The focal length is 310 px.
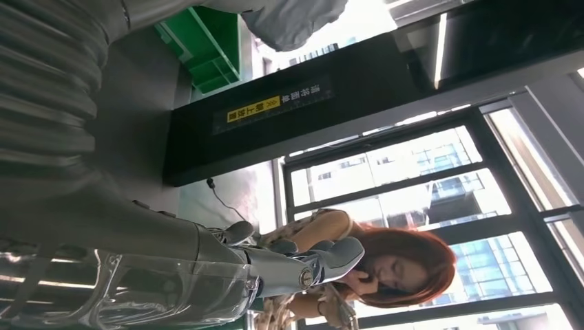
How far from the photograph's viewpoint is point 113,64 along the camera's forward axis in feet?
1.527
